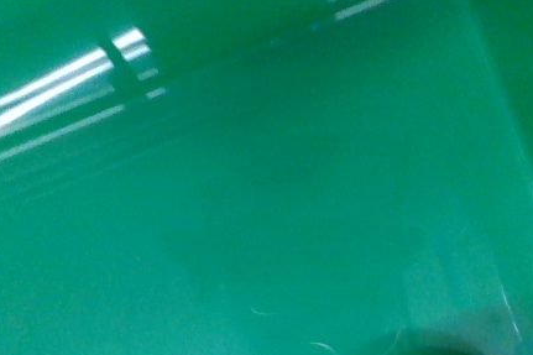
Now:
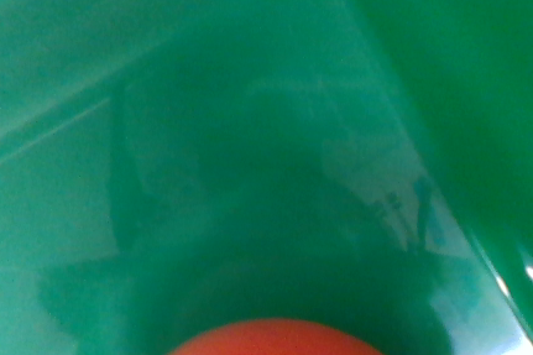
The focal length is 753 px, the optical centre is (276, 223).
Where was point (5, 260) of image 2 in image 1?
[313, 340]
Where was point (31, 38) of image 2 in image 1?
[353, 214]
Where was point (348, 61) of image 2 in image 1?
out of view
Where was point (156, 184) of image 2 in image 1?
[410, 308]
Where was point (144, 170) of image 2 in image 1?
[404, 298]
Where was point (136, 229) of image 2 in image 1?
[393, 333]
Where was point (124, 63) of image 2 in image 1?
[404, 234]
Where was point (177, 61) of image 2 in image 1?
[436, 237]
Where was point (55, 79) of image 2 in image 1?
[362, 238]
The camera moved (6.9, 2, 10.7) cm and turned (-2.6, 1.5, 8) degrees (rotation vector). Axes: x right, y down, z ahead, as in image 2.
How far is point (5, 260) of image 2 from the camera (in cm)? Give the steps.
Match in image 1: (313, 340)
Lens distortion: small
Corrected for the turn = (313, 340) rotated by (2.6, -1.5, -8) degrees = (307, 300)
Shift in x = 307 - 5 = 302 px
Pixels from centre = 307 - 276 = 31 px
Depth = (focal length * move right - pixels from centre * move ahead) / shift = (753 * 6.9 - 31 * 10.7) / 302 = (5195.7 - 331.7) / 302 = 4864 / 302 = 16.1 cm
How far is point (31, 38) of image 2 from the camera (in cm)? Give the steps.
Match in image 1: (353, 214)
Lens distortion: small
Corrected for the turn = (353, 214) rotated by (2.6, -1.5, -8) degrees = (329, 171)
Shift in x = 329 - 31 = 298 px
Pixels from centre = 329 - 276 = 53 px
Depth = (focal length * move right - pixels from centre * move ahead) / shift = (753 * 6.9 - 53 * 10.7) / 298 = (5195.7 - 567.1) / 298 = 4628.6 / 298 = 15.5 cm
